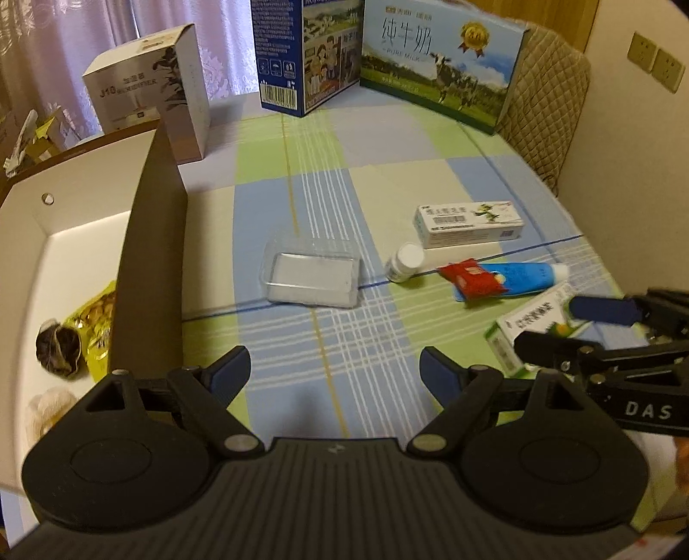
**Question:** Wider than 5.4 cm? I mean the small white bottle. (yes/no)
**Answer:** no

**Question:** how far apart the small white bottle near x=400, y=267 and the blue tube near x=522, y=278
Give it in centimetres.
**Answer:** 14.2

